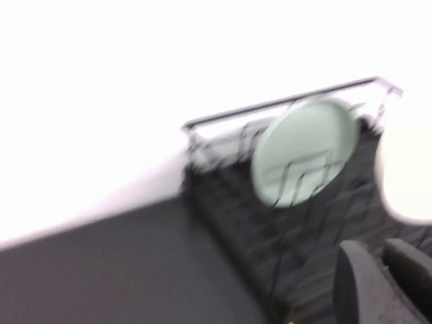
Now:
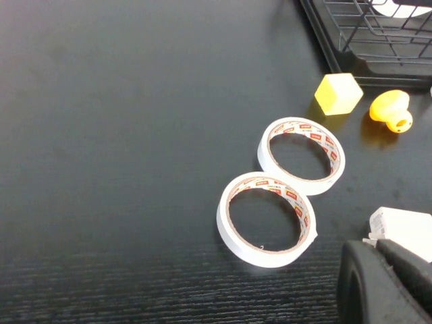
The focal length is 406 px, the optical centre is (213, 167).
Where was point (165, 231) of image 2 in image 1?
out of view
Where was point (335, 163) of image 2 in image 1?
out of view
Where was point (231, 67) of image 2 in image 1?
out of view
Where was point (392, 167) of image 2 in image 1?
out of view
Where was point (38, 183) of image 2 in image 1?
out of view
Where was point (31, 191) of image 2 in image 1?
out of view
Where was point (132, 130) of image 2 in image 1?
out of view
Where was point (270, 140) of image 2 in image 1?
out of view
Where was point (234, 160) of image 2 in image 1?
out of view
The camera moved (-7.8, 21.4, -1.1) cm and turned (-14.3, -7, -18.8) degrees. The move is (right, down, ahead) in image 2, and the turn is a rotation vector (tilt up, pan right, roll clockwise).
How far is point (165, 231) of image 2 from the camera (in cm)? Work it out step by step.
In image 1: out of view, so can't triangulate
Estimated depth ≈ 37.3 cm
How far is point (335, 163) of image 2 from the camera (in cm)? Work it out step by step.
In image 1: out of view, so can't triangulate
Estimated depth ≈ 45.1 cm
